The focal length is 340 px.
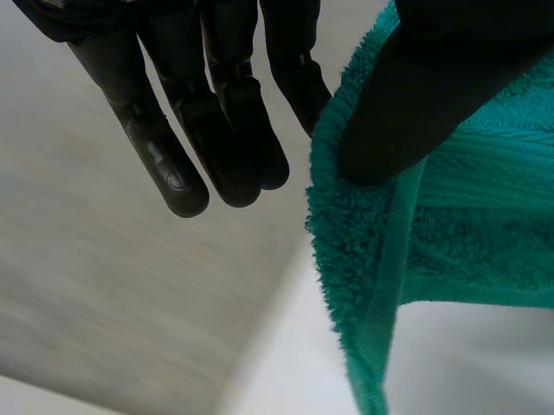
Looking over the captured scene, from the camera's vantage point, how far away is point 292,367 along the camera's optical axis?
452mm

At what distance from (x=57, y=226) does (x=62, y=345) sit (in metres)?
0.175

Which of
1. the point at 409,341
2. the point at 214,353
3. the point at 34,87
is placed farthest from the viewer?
the point at 214,353

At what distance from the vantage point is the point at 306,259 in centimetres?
57.5

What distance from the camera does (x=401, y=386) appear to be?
0.968 ft

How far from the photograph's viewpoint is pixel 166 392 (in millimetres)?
546

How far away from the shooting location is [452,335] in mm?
283

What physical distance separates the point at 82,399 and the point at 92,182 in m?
0.322

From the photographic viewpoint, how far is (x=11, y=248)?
46.5 centimetres

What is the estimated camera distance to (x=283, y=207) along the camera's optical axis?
2.001 ft

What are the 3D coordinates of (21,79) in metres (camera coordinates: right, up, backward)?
(-0.353, 0.181, -0.463)

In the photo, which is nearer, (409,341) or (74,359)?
(409,341)

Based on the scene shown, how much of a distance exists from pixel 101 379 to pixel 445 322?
0.494 metres

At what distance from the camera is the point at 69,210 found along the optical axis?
0.489m

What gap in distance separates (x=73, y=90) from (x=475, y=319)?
1.862 feet

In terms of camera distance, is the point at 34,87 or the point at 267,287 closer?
the point at 34,87

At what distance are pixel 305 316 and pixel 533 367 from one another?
29.5 cm

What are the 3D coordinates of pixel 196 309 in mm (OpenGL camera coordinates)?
(-134, -163, -559)

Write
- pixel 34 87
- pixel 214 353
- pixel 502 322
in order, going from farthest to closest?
1. pixel 214 353
2. pixel 34 87
3. pixel 502 322

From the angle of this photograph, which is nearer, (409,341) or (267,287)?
(409,341)

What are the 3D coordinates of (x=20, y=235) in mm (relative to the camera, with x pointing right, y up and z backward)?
(-358, -35, -468)

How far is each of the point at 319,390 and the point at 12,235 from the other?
455 mm

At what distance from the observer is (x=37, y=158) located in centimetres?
47.3
